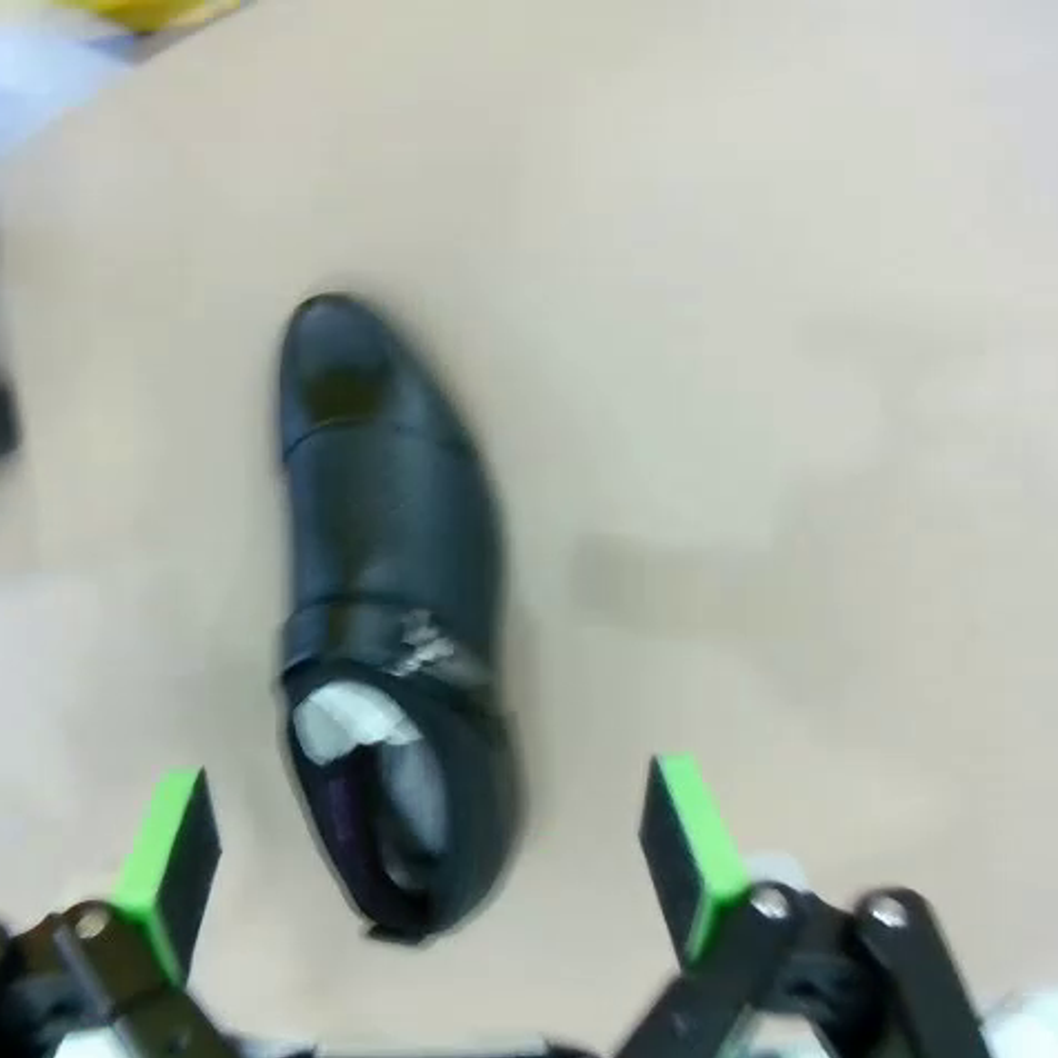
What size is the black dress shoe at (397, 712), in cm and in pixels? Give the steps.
Actual span ≈ 26.3 cm
Edges: (373, 313), (411, 941)
Apparent span = √((411 − 373)² + (941 − 313)²) = 629 px
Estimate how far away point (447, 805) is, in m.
0.295
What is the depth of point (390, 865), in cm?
30.4
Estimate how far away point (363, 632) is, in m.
0.291
